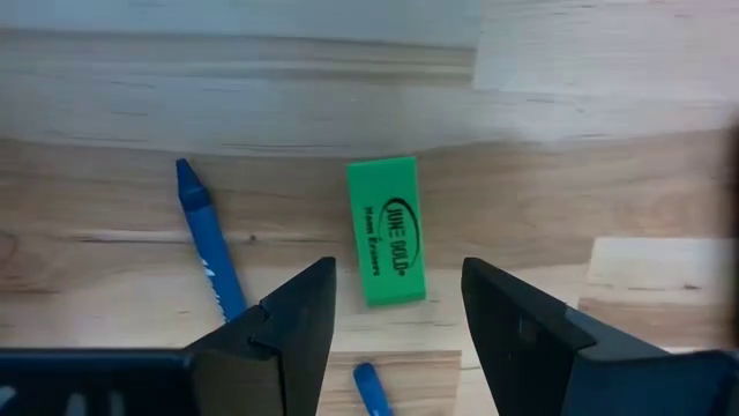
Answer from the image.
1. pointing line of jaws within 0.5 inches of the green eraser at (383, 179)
no
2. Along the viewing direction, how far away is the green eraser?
4.2 inches
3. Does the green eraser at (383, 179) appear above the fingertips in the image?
yes
